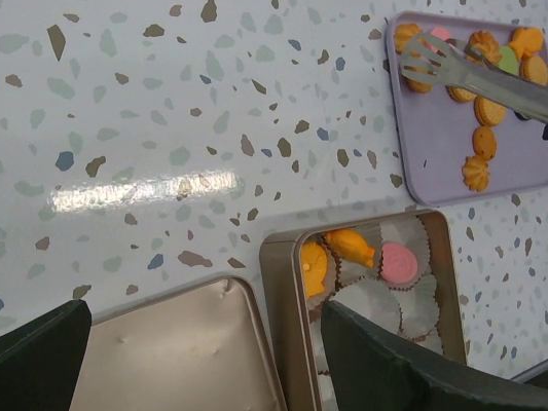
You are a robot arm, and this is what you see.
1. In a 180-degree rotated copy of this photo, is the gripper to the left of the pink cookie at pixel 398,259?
no
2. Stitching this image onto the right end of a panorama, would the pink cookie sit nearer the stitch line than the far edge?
no
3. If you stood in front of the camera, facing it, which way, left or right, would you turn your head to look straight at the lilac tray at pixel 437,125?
left
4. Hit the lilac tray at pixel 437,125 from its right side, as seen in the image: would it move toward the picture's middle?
yes
